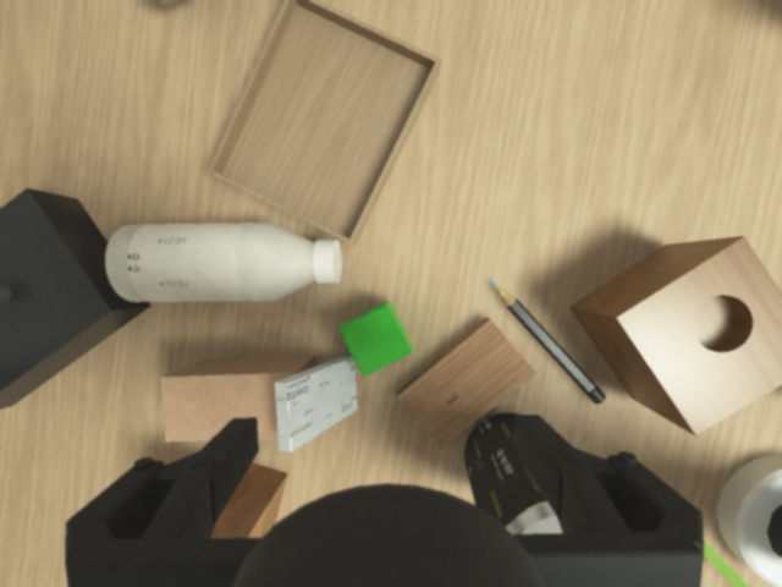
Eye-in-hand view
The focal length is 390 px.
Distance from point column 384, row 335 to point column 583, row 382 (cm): 14.9 centimetres
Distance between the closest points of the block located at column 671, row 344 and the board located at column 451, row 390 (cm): 4.8 centimetres
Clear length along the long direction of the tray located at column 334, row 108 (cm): 13.5 centimetres
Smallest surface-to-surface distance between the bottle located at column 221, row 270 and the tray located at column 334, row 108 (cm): 0.4 centimetres
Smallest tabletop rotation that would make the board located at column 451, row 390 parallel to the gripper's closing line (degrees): 40°
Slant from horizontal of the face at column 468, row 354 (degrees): 0°
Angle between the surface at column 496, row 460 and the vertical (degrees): 0°
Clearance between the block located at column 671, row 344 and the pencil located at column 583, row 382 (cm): 1.5 centimetres
